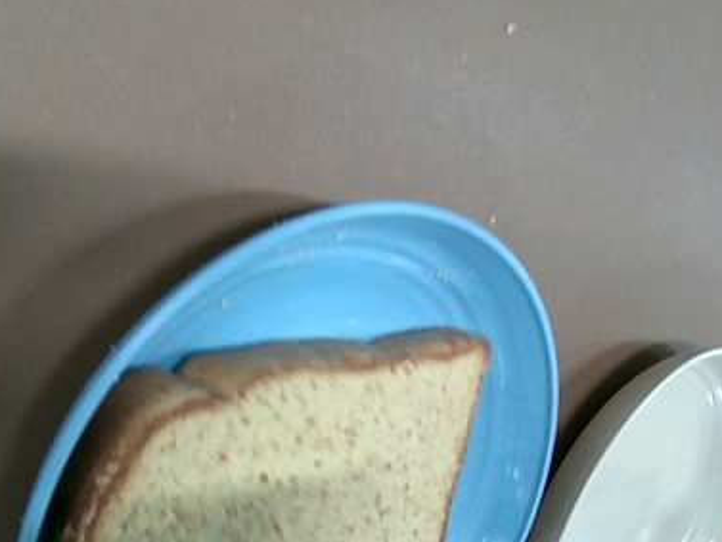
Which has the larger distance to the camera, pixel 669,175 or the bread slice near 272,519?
pixel 669,175

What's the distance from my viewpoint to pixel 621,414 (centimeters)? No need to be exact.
approximately 34 centimeters

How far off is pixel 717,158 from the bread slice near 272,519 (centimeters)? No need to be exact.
approximately 29 centimeters

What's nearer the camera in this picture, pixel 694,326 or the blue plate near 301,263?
the blue plate near 301,263

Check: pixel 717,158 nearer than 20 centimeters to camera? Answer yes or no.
no

